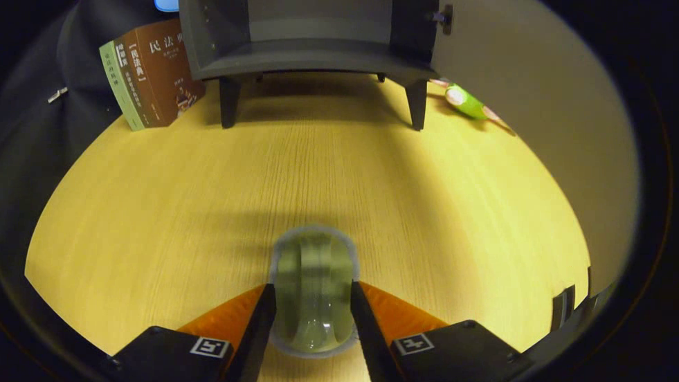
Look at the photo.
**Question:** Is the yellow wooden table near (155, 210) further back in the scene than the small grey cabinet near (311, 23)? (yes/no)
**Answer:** no

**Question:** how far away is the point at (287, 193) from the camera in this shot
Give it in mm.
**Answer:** 254 mm

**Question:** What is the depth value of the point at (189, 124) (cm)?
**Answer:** 36.3 cm

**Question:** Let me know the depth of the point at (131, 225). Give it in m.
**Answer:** 0.196 m

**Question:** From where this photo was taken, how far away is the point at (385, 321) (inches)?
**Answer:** 3.8 in

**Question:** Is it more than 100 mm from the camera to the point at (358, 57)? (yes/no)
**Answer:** yes

